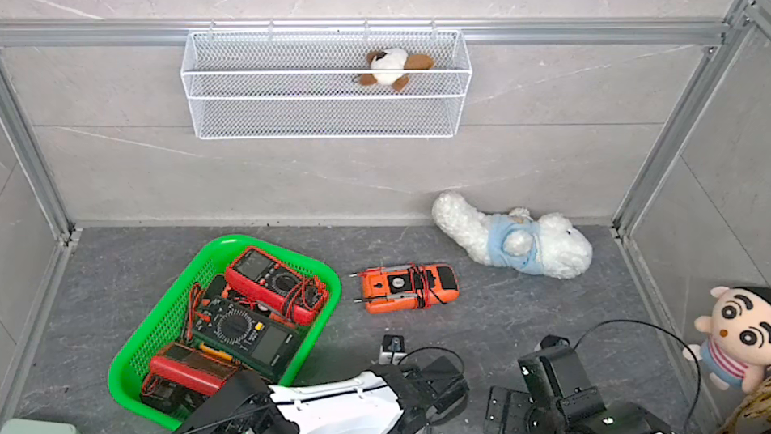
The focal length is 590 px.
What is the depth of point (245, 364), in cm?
95.7
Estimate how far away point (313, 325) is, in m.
0.96
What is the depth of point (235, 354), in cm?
95.2
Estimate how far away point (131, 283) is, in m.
1.14
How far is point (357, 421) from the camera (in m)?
0.62
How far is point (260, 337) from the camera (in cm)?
95.8
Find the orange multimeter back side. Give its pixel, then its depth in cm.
(394, 289), 107.6 cm
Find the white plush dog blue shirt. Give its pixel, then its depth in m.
(497, 240), 1.085 m
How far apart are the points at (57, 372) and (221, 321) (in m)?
0.30
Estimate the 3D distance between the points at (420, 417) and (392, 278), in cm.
42.7
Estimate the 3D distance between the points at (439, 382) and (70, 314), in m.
0.70
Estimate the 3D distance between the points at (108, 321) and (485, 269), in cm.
72.1
